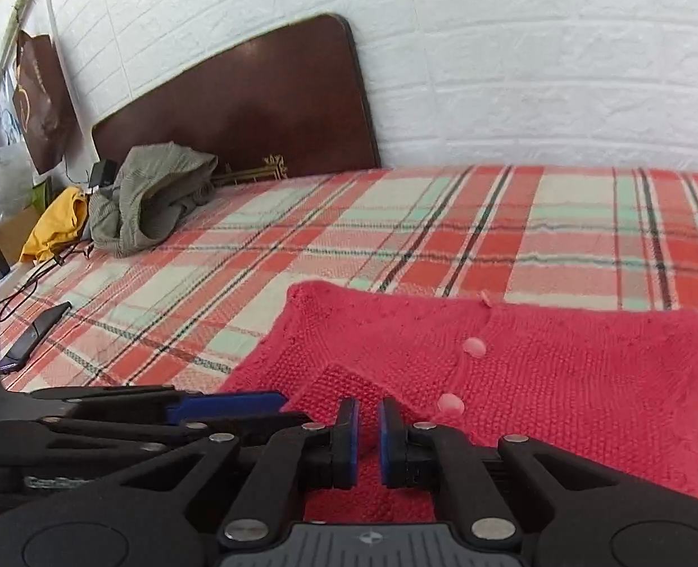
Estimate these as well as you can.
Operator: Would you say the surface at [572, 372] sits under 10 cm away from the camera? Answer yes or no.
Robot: No
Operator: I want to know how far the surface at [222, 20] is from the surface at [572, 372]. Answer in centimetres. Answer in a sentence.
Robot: In the real scene, the surface at [222, 20] and the surface at [572, 372] are separated by 74 cm, point to point.
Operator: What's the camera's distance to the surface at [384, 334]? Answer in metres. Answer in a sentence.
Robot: The surface at [384, 334] appears at a camera distance of 0.22 m.
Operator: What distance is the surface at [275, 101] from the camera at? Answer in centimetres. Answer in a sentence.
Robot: In this image, the depth of the surface at [275, 101] is roughly 63 cm.
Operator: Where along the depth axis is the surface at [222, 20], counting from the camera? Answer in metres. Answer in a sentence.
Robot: The distance between the lens and the surface at [222, 20] is 0.61 m.
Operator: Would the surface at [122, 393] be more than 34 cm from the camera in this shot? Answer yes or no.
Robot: No
